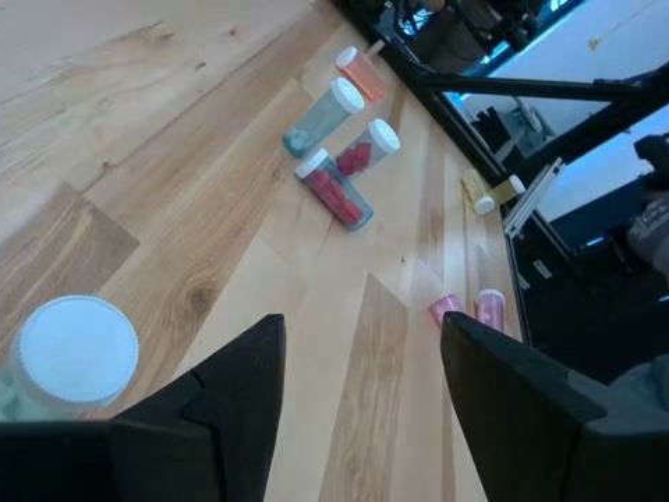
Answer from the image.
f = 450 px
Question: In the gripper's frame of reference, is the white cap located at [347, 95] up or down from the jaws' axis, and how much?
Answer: It's 0.053 metres up in the gripper's frame.

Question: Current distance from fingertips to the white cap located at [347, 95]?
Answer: It's 0.234 metres.

